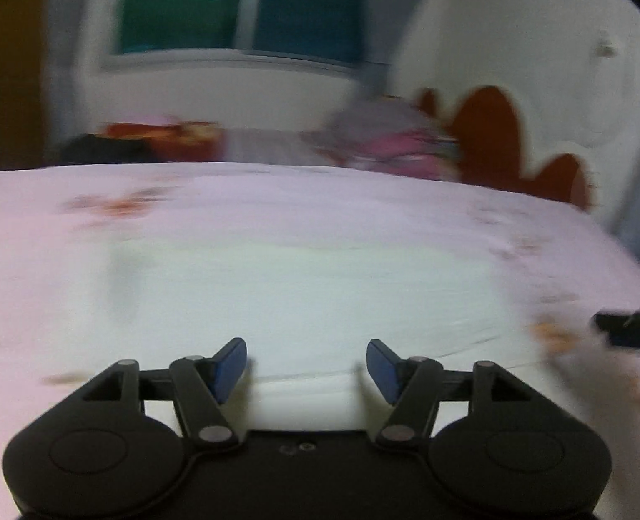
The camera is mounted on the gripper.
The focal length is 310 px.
Compare the depth of point (170, 179) and point (347, 131); which is closer to the camera? point (170, 179)
How far is point (273, 292) from me, looking through this camera, in metres? 0.248 metres
What's the camera depth reading for point (510, 307), in metres? 0.293 metres
Do you think point (268, 385) or point (405, 82) is closer to the camera? point (268, 385)
How far back from the lens is point (372, 80), in metres? 1.621 metres
Based on this photo, what's the distance between point (510, 307) and point (347, 131), in metres? 1.357 metres
how far away is point (268, 385) from point (372, 80)
Use metres. 1.880 metres
